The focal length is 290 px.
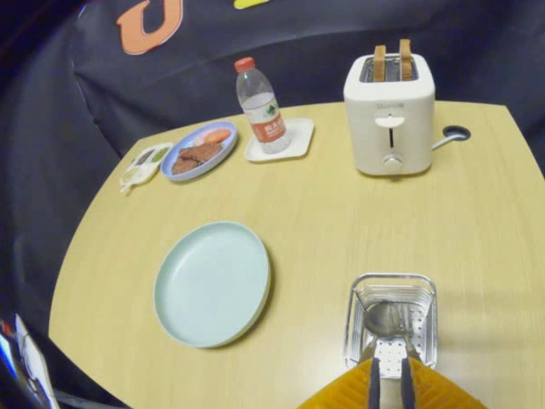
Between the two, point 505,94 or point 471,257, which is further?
point 505,94

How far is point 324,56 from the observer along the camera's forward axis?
66.1cm

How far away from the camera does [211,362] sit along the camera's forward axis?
32.8 cm

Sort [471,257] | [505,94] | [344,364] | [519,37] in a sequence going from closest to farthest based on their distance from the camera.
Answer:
[344,364] → [471,257] → [519,37] → [505,94]

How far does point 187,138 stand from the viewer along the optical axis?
0.73 m

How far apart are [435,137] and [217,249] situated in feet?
1.45

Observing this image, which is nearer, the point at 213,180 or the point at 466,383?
the point at 466,383

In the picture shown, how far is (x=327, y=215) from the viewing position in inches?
16.74

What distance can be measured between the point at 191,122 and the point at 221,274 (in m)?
0.74

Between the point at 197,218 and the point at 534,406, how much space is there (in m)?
0.61

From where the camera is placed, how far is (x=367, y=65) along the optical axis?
1.404 ft

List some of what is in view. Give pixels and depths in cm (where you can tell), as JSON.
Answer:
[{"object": "counter", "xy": [370, 215], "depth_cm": 39.5}, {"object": "plate", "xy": [213, 283], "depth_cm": 41.0}, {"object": "blue dish", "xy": [199, 151], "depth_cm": 65.7}, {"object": "holder", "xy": [394, 317]}, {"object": "small white tray", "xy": [299, 135], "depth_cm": 59.4}, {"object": "toaster", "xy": [390, 126], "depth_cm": 33.3}]

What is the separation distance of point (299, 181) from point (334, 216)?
115 millimetres

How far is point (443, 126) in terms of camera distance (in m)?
0.48

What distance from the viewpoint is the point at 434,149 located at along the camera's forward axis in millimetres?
438

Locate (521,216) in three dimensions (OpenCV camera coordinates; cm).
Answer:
(34.1, 0.9, 29.0)

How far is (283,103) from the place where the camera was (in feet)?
2.66

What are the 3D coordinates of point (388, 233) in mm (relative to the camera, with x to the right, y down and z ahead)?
(156, 45, 362)
